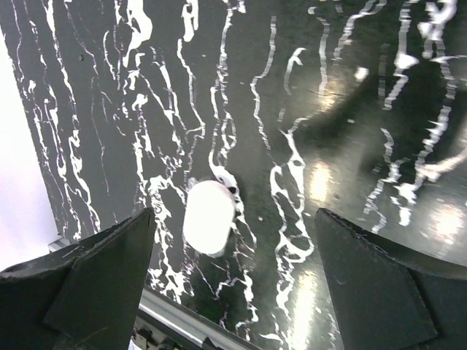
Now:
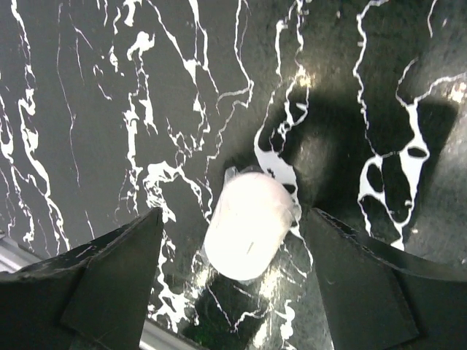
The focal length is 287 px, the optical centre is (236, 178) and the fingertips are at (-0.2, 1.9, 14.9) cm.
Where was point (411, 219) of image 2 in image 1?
[305, 206]
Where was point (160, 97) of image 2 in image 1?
[153, 133]
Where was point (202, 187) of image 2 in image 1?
[184, 191]
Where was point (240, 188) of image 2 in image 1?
[199, 191]
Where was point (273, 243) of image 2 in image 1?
[224, 227]
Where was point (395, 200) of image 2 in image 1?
[293, 194]
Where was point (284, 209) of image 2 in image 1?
[228, 203]
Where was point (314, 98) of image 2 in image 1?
[238, 132]
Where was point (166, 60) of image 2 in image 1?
[154, 110]
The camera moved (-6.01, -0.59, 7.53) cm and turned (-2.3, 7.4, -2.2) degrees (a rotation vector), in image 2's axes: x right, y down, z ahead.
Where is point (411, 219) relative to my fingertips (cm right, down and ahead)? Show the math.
Match in image 1: (305, 206)
Lens distortion: small
With the camera's turn undone = (305, 206) rotated by (2.3, -7.4, 2.2) degrees = (266, 196)
Parallax in x = 266 − 411 = -145 px
Pixels from centre = 266 − 236 = 30 px
Depth = (focal length × move right − pixels from centre × move ahead) ÷ parallax = (287 × (-6.01) − 30 × 7.53) ÷ (-145) = (-1724.87 − 225.9) ÷ (-145) = -1950.77 ÷ (-145) = 13.5 cm
Right of the camera = (x − centre x) × depth ÷ focal length = (411 − 236) × 13.5 ÷ 287 = 8.2 cm
Down from the camera = (y − centre y) × depth ÷ focal length = (219 − 178) × 13.5 ÷ 287 = 1.9 cm
From the fingertips = (right, down, depth) − fingertips = (8.2, 1.9, 13.5) − (-0.2, 1.9, 14.9) = (8.4, 0.0, -1.4) cm
Between the fingers? no
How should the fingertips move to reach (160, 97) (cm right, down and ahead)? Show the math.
Match in image 1: (153, 133)
Lens distortion: small
With the camera's turn undone = (153, 133) rotated by (2.3, -7.4, 2.2) degrees = (112, 115)
Parallax in x = 112 − 160 = -48 px
Pixels from centre = 112 − 236 = -124 px
Depth = (focal length × move right − pixels from centre × move ahead) ÷ parallax = (287 × (-6.01) − (-124) × 7.53) ÷ (-48) = (-1724.87 − (-933.72)) ÷ (-48) = -791.15 ÷ (-48) = 16.5 cm
Right of the camera = (x − centre x) × depth ÷ focal length = (160 − 236) × 16.5 ÷ 287 = -4.4 cm
Down from the camera = (y − centre y) × depth ÷ focal length = (97 − 178) × 16.5 ÷ 287 = -4.7 cm
From the fingertips = (right, down, depth) − fingertips = (-4.4, -4.7, 16.5) − (-0.2, 1.9, 14.9) = (-4.2, -6.6, 1.6) cm
Between the fingers? no
